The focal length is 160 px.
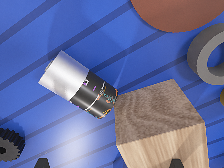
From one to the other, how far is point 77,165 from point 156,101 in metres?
0.157

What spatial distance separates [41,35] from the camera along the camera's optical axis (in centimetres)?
13.9

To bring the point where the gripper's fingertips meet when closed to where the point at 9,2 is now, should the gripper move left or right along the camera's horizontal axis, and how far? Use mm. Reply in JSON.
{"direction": "left", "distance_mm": 77}

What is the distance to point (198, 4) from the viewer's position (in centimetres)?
12.6

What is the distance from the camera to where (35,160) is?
0.727ft

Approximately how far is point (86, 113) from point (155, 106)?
0.261 ft

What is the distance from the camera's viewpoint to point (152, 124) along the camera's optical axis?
12.3 centimetres

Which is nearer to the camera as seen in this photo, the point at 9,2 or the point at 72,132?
the point at 9,2

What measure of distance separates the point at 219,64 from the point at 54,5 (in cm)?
15.5

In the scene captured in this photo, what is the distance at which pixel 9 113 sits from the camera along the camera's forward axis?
181 mm

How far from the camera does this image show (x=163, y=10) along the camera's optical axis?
0.128m

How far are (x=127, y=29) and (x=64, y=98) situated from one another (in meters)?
0.078

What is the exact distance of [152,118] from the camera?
0.128 meters

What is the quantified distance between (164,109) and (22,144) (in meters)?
0.171

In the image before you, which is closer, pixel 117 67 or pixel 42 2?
pixel 42 2

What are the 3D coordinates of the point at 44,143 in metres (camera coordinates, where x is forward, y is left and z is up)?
(0.206, 0.085, -0.075)

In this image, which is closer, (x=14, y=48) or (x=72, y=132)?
(x=14, y=48)

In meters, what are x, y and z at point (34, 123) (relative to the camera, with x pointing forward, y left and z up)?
(0.188, 0.089, -0.045)

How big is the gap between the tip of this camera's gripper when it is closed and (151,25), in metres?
0.117

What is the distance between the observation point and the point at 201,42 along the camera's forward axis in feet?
0.431

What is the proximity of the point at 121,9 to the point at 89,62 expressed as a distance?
5.2 cm

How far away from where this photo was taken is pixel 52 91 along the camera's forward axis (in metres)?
0.133

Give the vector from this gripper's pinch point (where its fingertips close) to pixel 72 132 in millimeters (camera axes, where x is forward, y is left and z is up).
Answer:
(68, 46, 6)

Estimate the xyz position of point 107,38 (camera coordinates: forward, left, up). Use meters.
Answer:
(0.141, 0.004, 0.039)
